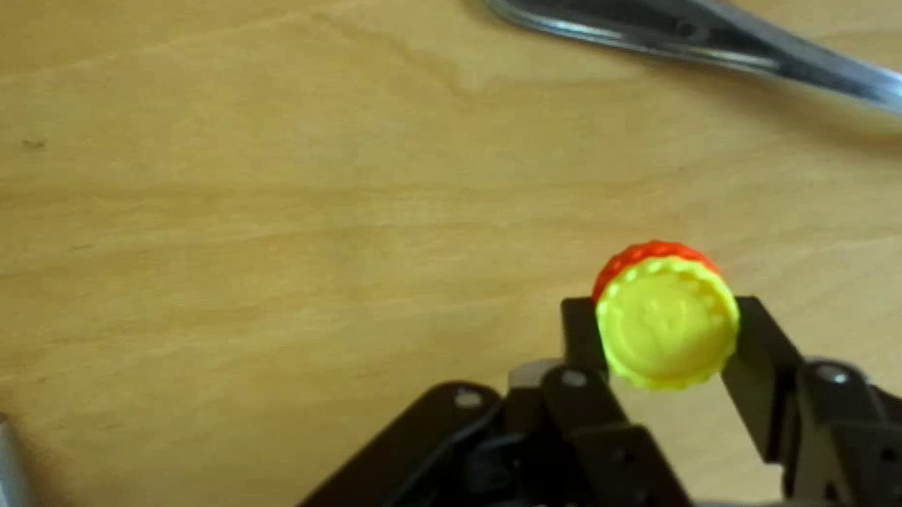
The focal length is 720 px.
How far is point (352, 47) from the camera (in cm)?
17.9
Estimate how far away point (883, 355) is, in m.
0.207
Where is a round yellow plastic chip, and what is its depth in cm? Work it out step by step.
Position in the image: (668, 316)
Endpoints: (653, 258), (684, 387)
Size in pixels = sqrt((684 - 653)^2 + (387 - 258)^2) = 133 px
Physical size: about 2.9 cm
Distance from the camera = focal length * physical size / size in pixels = 720 * 2.9 / 133 = 15.7 cm
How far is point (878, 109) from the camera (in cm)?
17.7
